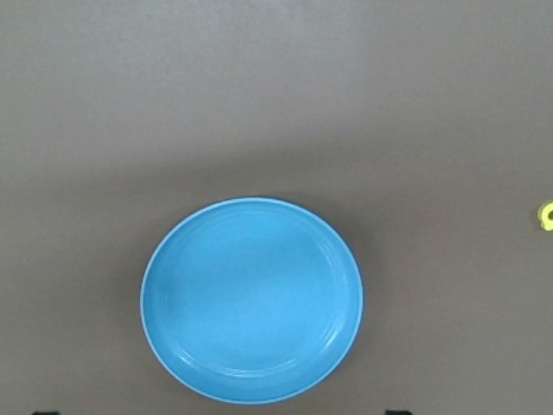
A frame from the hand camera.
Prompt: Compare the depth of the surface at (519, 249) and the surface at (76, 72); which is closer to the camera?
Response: The surface at (76, 72).

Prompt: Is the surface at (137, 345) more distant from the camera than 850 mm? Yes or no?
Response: No.

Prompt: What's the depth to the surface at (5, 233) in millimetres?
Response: 482 mm.

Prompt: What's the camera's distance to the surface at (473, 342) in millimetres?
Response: 549 mm.

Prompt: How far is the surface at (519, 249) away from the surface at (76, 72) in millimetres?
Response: 430 mm.

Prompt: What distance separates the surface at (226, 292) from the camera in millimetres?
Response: 510 mm.

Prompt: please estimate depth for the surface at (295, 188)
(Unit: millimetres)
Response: 495 mm.

